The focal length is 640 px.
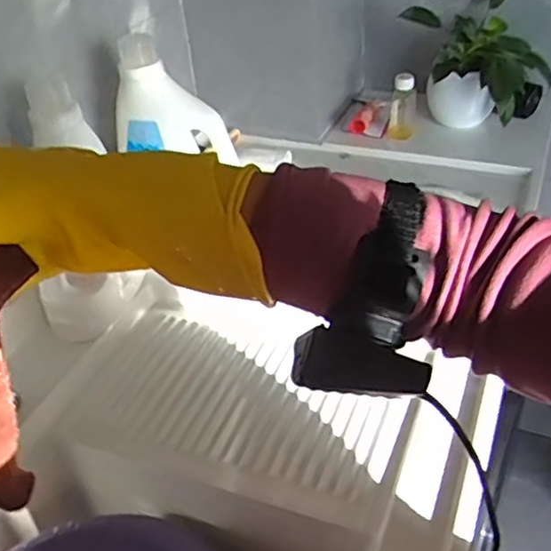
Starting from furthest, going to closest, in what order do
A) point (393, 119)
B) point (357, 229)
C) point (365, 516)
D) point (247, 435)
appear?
point (393, 119) → point (247, 435) → point (365, 516) → point (357, 229)

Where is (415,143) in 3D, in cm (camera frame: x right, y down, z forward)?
(24.6, -23.2, 112.8)

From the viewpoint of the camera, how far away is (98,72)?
35.12 inches

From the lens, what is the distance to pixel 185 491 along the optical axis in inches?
26.75

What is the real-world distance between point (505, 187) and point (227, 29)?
0.602 m

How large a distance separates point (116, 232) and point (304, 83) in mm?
1089

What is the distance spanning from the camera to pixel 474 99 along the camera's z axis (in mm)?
1107

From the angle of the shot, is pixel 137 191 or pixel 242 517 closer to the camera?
pixel 137 191

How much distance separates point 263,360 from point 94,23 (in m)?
0.535

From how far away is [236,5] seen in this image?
1.164 metres

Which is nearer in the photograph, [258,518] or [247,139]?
[258,518]

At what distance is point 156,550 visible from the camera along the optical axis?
70.5cm

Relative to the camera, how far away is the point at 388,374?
33.9 centimetres

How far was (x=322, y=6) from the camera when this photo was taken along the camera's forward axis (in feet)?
3.491

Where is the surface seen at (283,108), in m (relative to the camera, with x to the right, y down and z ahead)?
(0.019, -0.379, 1.450)

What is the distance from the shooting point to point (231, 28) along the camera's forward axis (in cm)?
122.9

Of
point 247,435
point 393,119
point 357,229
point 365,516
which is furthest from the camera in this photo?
point 393,119

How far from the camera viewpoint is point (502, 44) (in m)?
1.124

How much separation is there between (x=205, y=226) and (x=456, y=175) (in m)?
0.847

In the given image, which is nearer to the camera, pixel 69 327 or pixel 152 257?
pixel 152 257

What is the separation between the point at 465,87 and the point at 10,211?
3.091ft

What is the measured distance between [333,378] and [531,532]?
4.544 ft

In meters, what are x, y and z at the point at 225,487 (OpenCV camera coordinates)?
(-0.051, 0.215, 0.651)
